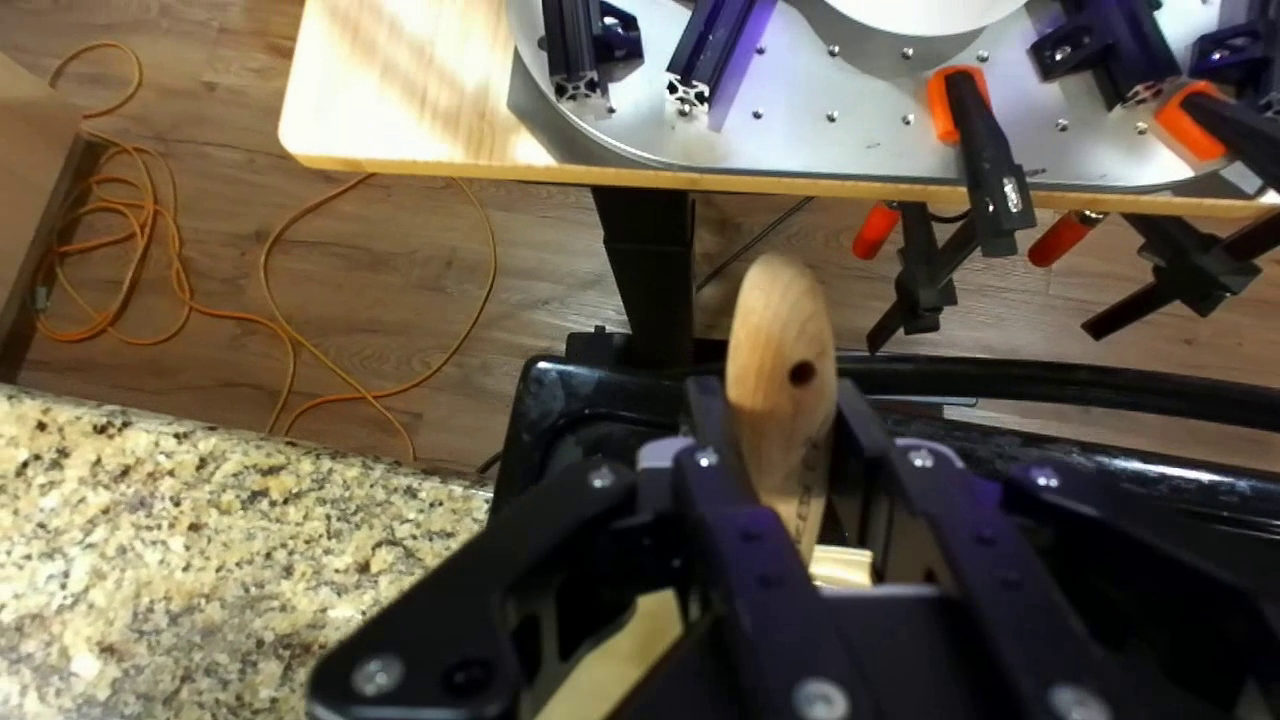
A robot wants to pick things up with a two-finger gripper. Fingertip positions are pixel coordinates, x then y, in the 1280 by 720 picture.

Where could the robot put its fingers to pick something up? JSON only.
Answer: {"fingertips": [[919, 176], [1042, 163]]}

